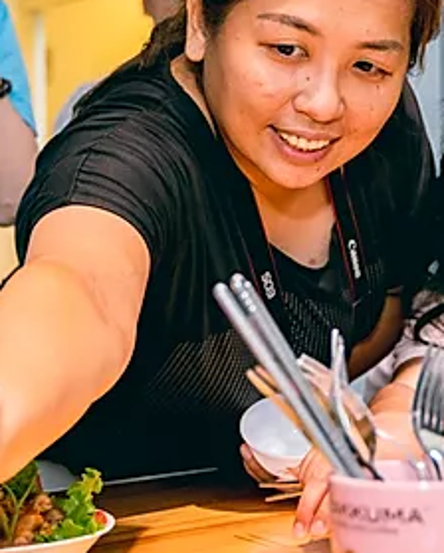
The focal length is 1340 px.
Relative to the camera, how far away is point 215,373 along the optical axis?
4.37 feet

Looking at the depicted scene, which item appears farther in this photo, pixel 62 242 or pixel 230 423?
pixel 230 423

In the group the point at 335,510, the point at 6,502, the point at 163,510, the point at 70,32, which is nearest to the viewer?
the point at 335,510

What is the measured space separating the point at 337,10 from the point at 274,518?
0.45 m

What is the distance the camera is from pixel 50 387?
2.72 ft

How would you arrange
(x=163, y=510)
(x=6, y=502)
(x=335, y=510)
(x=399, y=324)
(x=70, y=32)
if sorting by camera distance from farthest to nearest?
1. (x=70, y=32)
2. (x=399, y=324)
3. (x=163, y=510)
4. (x=6, y=502)
5. (x=335, y=510)

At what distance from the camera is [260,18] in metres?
1.21

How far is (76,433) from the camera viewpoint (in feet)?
4.67

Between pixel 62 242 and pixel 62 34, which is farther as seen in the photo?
pixel 62 34

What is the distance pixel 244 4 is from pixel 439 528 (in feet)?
2.42

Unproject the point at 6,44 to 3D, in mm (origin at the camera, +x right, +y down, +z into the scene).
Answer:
(-343, -370, 2152)

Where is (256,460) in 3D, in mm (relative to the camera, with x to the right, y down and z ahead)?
(32, 166, 1229)

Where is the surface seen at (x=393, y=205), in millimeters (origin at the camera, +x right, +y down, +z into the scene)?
(192, -80, 1498)

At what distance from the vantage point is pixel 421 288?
1.56 meters

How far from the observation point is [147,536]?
1.08 m

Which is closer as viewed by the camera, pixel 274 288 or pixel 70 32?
pixel 274 288

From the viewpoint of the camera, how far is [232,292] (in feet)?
2.39

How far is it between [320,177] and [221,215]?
4.2 inches

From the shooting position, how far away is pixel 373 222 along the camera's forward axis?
1.47 m

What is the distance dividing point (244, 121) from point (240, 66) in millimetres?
56

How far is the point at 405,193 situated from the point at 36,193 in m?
0.51

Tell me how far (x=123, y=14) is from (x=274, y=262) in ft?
13.3

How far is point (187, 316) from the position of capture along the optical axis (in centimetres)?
130
